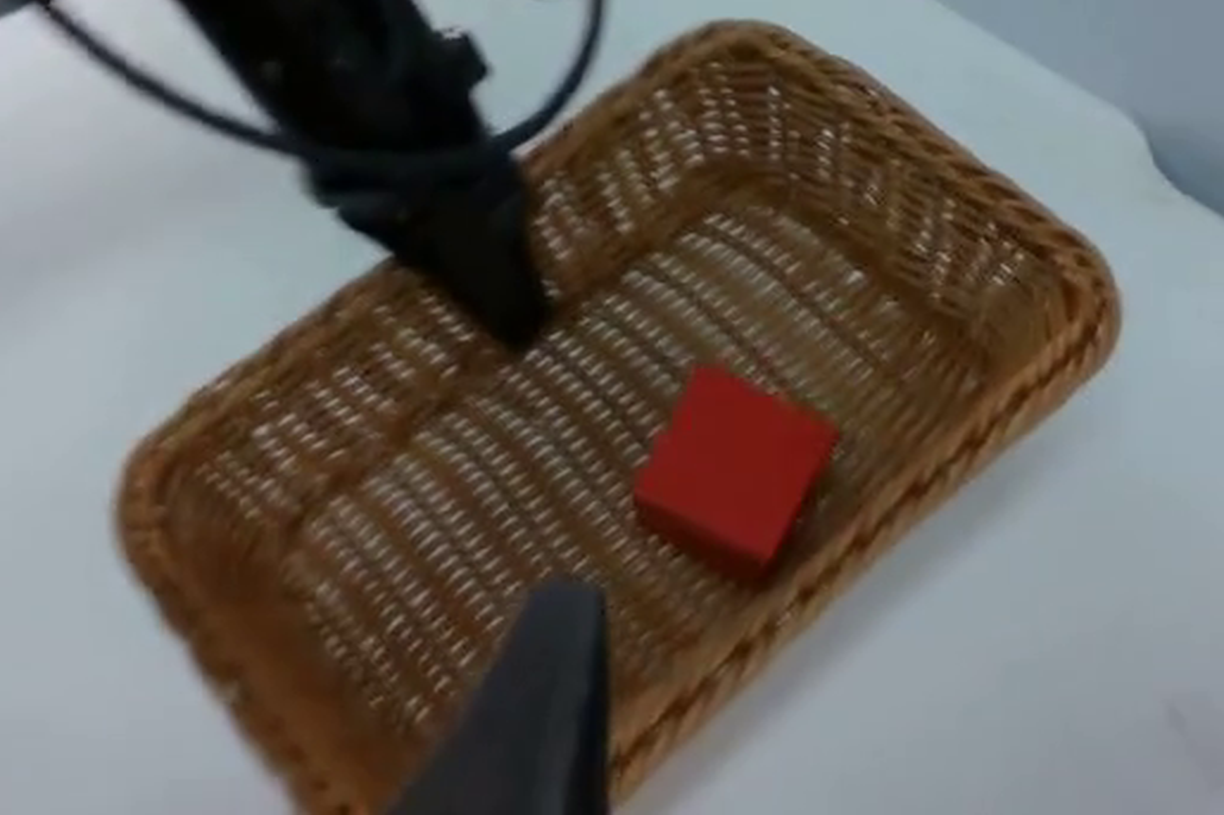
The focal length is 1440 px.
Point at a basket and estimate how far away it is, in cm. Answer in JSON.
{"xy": [906, 162], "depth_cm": 61.1}
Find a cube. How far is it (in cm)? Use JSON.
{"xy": [733, 466], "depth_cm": 56.0}
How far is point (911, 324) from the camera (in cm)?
63.7
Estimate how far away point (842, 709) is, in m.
0.562
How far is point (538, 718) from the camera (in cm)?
8.7
